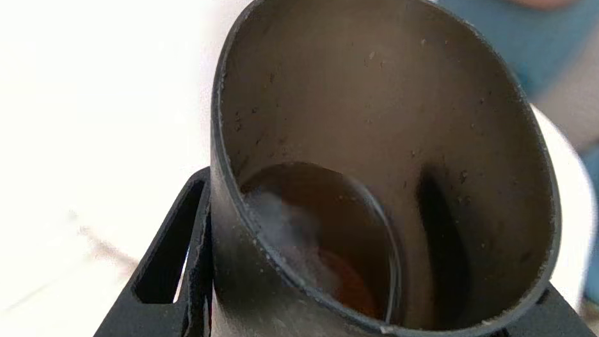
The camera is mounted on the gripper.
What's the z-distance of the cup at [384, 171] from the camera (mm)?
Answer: 111 millimetres or so.
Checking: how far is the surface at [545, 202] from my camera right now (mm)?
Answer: Maybe 71 millimetres.
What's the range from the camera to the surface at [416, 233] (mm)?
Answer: It's roughly 105 millimetres from the lens.
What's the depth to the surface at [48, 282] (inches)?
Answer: About 9.8 inches from the camera.
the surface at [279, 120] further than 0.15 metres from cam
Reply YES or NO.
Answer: NO
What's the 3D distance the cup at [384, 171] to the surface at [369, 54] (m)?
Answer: About 0.031 metres apart.
